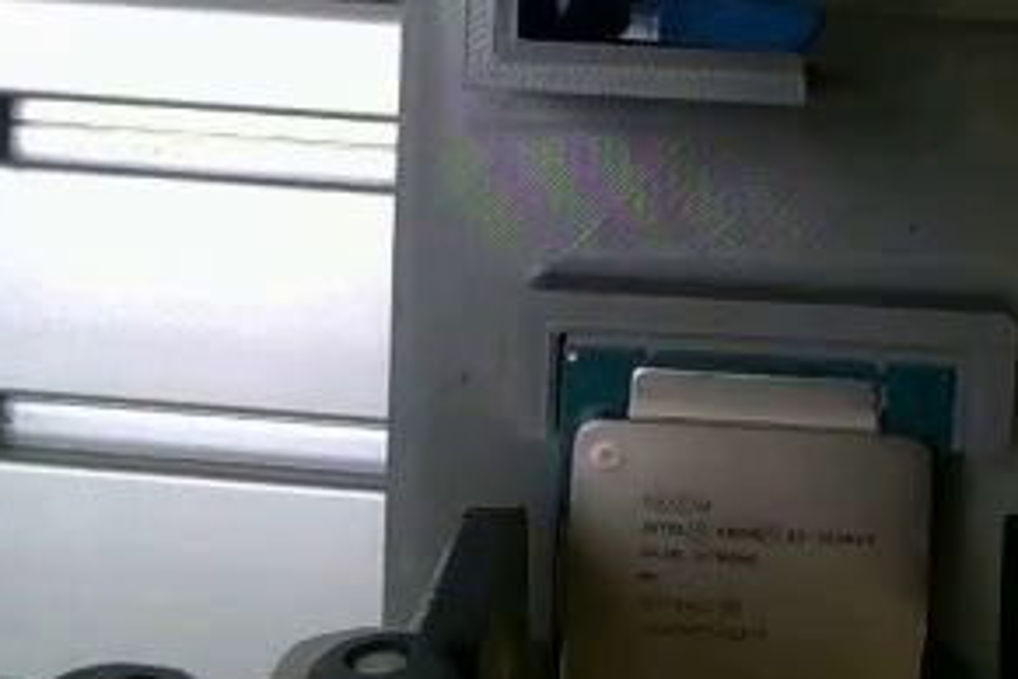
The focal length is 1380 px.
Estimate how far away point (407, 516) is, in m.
0.17
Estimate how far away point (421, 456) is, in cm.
16.8
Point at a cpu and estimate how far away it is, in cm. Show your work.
Location: (746, 582)
Edges: (555, 552), (925, 574)
Apparent size = √((925 - 555)² + (574 - 552)²) = 371 px
Real size ≈ 4.2 cm
Distance from the camera = focal length · real size / apparent size = 1380 · 4.2 / 371 = 15.6 cm
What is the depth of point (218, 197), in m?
0.18
